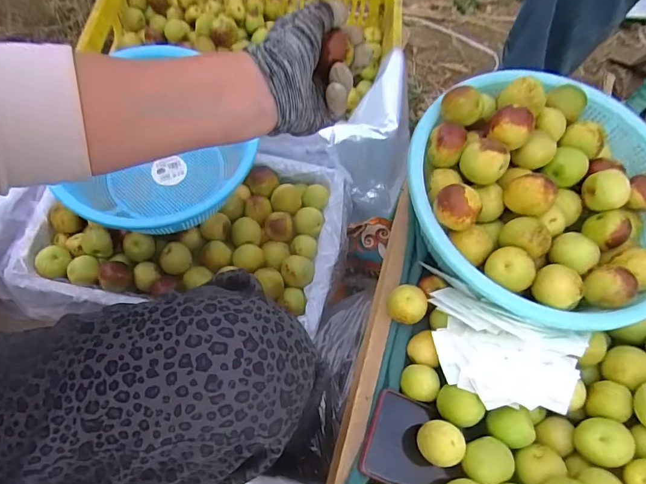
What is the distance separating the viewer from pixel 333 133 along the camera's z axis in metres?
0.670

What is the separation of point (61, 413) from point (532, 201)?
0.403 m

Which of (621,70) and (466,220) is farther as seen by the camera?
(621,70)

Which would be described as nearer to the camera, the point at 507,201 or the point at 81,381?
the point at 81,381

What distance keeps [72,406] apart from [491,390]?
321 millimetres

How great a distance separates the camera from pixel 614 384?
390 mm

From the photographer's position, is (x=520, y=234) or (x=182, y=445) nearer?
(x=182, y=445)

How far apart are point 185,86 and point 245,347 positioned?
188 millimetres

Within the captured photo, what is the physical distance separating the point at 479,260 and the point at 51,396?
0.357 m

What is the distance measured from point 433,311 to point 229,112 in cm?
26.0

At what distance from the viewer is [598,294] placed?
0.397 meters

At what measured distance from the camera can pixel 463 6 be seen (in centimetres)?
131.1

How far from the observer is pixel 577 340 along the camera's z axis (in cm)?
38.9

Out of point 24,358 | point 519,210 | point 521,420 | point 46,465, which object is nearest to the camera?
point 46,465

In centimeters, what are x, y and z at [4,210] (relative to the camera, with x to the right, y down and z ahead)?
(-44.9, -4.3, 59.5)

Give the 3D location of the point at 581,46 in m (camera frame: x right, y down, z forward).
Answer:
(0.409, -0.309, 0.786)

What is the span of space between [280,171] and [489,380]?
464mm

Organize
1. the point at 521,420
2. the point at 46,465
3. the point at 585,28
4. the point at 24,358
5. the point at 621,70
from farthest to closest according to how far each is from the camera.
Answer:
1. the point at 621,70
2. the point at 585,28
3. the point at 521,420
4. the point at 24,358
5. the point at 46,465

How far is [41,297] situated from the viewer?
56.3 cm

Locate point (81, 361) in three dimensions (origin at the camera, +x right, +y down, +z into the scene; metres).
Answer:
(-0.170, 0.084, 0.292)

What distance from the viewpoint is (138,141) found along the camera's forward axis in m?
0.323

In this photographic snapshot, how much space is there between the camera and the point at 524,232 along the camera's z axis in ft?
1.314

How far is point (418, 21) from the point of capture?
1229 millimetres
